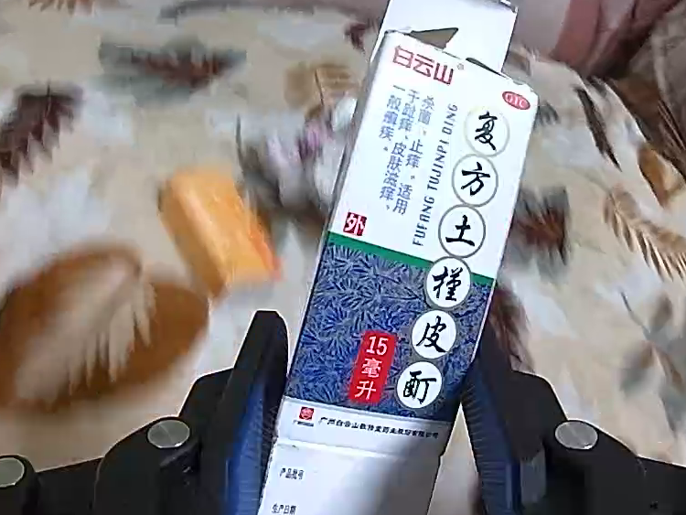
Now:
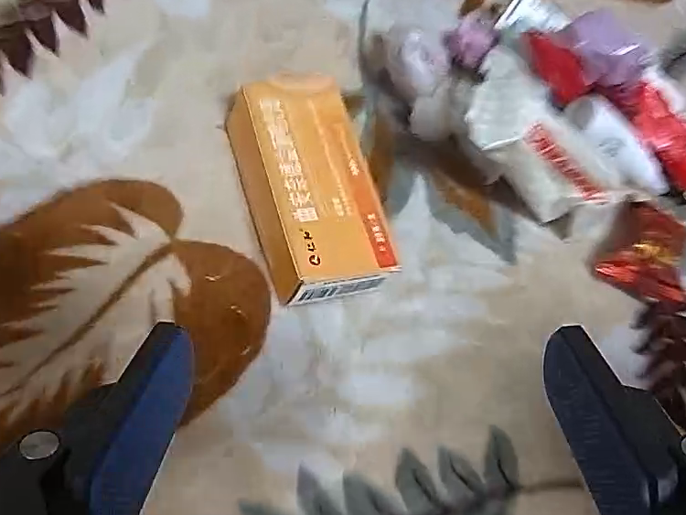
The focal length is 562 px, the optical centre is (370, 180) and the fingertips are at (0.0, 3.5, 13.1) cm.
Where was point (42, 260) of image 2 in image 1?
[51, 301]
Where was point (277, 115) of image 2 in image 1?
[194, 197]
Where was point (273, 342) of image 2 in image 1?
[213, 334]
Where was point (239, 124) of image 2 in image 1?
[170, 206]
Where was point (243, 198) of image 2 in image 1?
[180, 253]
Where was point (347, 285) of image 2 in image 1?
[255, 293]
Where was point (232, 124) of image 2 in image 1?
[164, 208]
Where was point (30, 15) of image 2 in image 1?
[9, 144]
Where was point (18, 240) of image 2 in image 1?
[31, 288]
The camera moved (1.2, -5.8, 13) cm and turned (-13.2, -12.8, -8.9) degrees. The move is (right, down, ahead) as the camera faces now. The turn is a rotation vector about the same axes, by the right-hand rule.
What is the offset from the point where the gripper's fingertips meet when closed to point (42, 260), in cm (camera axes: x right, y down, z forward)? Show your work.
Same point in image 1: (51, 301)
Lens distortion: too large to triangulate
Depth by eye ≈ 19.7 cm
Right of the camera ≈ -13.2 cm
Down from the camera ≈ 3.2 cm
Offset = (right, down, depth) - fingertips = (-13.2, 3.2, 19.7) - (0.0, 3.5, 13.1) = (-13.2, -0.3, 6.6) cm
Between the fingers? no
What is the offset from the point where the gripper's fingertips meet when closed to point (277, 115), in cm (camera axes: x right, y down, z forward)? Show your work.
Same point in image 1: (194, 197)
Lens distortion: small
Without the rotation = (194, 197) rotated by (13.2, 12.8, 8.9) degrees = (332, 51)
Disparity in y = 51 - 115 = -64 px
Pixels from centre = 51 - 180 = -129 px
Depth = (focal length · move down - pixels from centre · move ahead) / disparity = (562 · (-5.8) - (-129) · 13) / (-64) = (-3259.6 - (-1677)) / (-64) = -1582.6 / (-64) = 24.7 cm
Right of the camera = (x - centre x) · depth / focal length = (277 - 370) · 24.7 / 562 = -4.1 cm
Down from the camera = (y - centre y) · depth / focal length = (115 - 180) · 24.7 / 562 = -2.9 cm
Offset = (right, down, depth) - fingertips = (-4.1, -2.9, 24.7) - (0.0, 3.5, 13.1) = (-4.1, -6.4, 11.6) cm
Between the fingers? no
